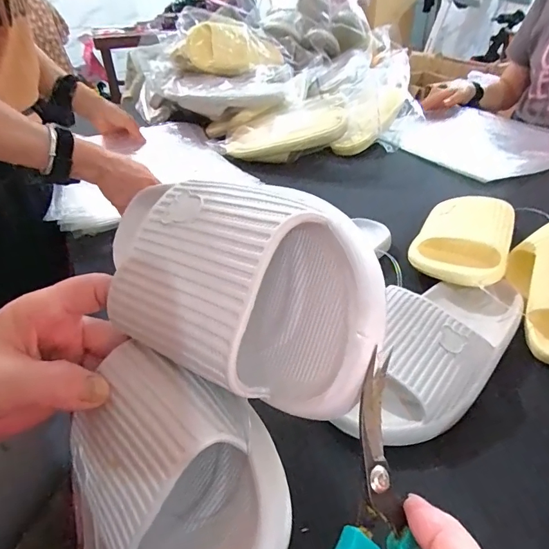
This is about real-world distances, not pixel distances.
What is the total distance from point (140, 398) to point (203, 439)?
1.75 inches

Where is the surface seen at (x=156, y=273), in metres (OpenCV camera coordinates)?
(-0.062, 0.000, 0.219)

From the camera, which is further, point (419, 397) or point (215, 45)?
point (215, 45)

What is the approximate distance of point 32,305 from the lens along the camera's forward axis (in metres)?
0.230

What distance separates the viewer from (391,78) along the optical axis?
106.0 cm

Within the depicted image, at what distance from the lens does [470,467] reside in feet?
1.034

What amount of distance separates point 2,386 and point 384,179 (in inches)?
27.72

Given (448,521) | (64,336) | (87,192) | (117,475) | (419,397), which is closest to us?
(448,521)

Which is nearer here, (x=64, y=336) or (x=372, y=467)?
(x=372, y=467)

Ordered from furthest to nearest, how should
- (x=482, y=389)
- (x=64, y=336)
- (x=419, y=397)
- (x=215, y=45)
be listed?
(x=215, y=45), (x=482, y=389), (x=419, y=397), (x=64, y=336)

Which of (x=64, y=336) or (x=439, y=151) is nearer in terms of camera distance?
(x=64, y=336)

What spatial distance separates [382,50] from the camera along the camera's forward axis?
3.609ft

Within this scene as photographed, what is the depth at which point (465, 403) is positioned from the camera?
34.0 cm

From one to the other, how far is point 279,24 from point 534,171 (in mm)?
751

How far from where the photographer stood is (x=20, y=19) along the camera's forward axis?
24.66 inches

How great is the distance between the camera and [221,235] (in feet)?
0.699

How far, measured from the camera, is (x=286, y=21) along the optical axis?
110.9 cm

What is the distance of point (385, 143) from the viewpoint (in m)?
0.906

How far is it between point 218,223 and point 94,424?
0.130 meters

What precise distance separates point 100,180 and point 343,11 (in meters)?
0.865

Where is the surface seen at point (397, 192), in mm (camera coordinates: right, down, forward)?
(223, -149, 756)

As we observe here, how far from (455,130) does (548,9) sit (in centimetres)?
37.1

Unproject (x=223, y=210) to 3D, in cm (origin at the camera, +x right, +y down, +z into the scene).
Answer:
(-2.7, -3.4, 22.1)
